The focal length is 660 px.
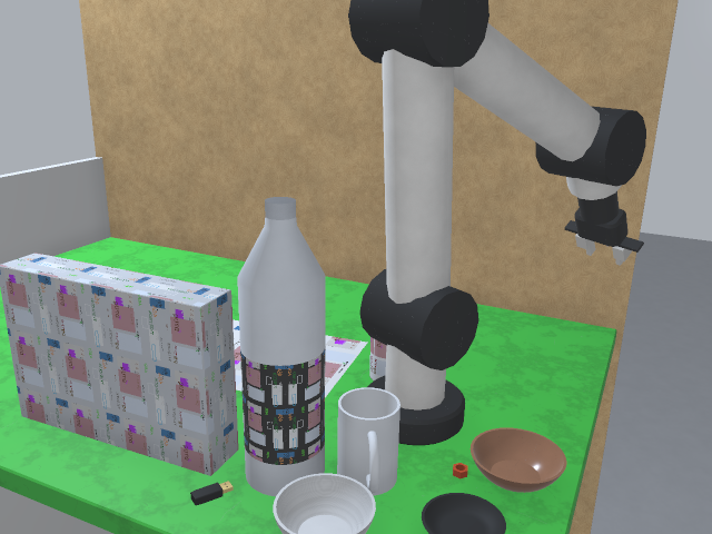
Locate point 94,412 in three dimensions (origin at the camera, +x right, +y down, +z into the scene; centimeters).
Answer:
(-30.8, 17.1, 78.1)

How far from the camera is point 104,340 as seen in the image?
0.739 meters

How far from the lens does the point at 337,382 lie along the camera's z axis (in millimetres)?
941

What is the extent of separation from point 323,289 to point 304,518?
0.230 metres

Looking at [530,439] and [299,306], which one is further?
[530,439]

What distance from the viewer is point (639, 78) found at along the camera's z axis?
1008mm

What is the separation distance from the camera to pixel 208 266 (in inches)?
55.10

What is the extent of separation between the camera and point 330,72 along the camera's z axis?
122.2 cm

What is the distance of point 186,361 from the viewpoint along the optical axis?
697mm

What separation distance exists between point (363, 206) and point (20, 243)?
2.331ft

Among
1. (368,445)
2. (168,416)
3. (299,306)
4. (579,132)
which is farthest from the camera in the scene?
(579,132)

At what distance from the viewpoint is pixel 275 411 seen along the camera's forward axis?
26.38 inches

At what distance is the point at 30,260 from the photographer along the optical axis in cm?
79.2

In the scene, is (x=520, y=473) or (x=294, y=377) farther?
(x=520, y=473)

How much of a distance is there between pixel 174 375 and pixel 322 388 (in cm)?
16.0

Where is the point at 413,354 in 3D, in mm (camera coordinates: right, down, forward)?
(66, 100, 763)

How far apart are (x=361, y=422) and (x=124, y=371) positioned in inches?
10.77
